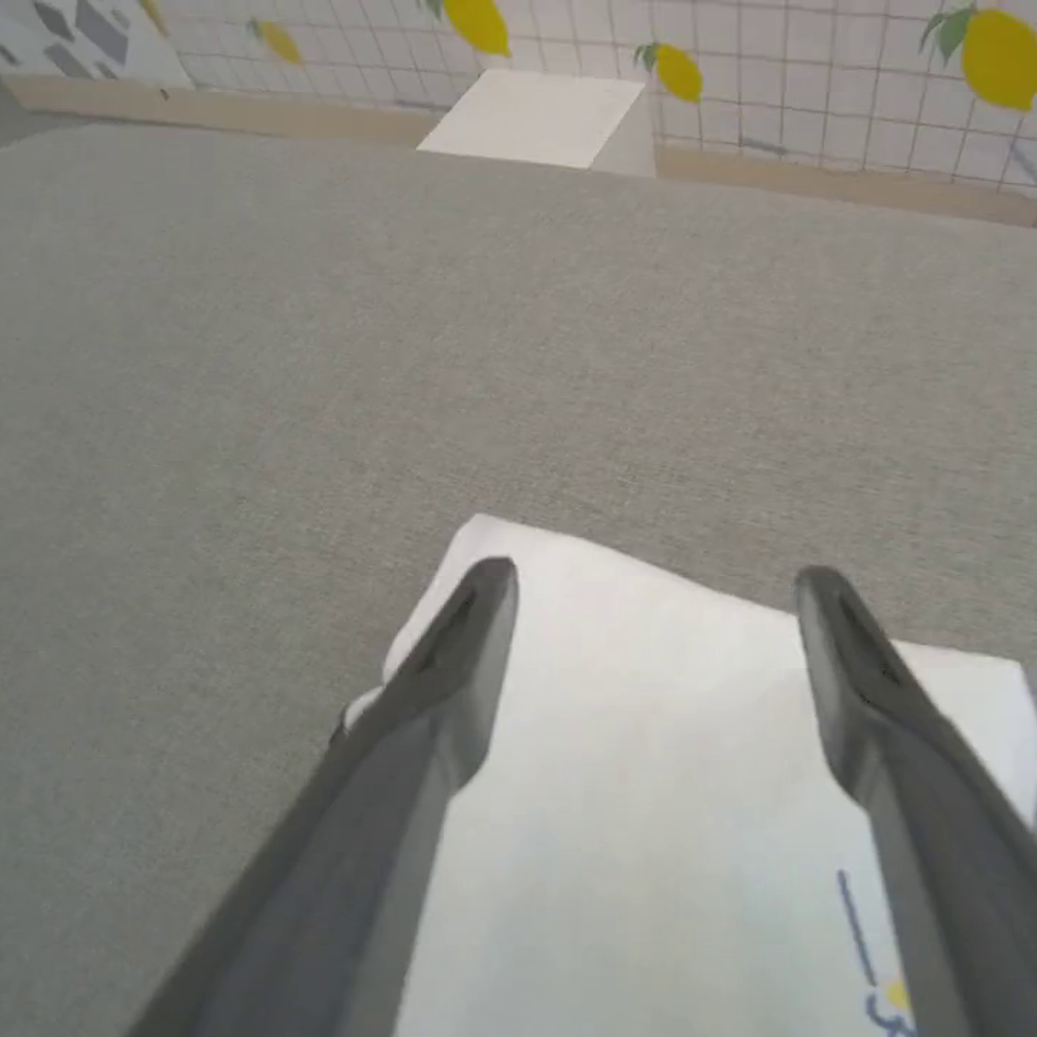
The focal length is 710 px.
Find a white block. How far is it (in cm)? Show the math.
Position in the image: (535, 117)
Endpoints: (453, 107), (652, 130)
Apparent span = √((652 - 453)² + (130 - 107)²) = 200 px
Physical span ≈ 24.5 cm
Distance from the camera = focal length · physical span / apparent span = 710 · 24.5 / 200 = 87.0 cm
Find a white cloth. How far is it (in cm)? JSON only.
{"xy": [657, 859], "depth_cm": 17.4}
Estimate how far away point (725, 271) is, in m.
0.313
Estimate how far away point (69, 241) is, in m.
0.406
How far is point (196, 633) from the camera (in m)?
0.248
